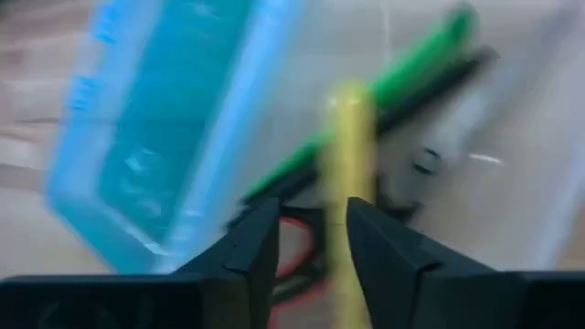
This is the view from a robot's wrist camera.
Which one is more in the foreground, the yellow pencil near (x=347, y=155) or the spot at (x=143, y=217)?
The yellow pencil near (x=347, y=155), it seems.
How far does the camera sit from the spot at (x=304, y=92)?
Close to 17.3 centimeters.
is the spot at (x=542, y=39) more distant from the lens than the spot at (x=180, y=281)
yes
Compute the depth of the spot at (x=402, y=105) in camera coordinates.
It's 13.3 centimeters away.
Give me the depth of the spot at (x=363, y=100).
It's roughly 12.9 centimeters from the lens.
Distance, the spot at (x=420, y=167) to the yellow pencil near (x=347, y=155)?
They're about 3.3 centimeters apart.
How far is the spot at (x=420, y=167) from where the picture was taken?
Roughly 13.3 centimeters.
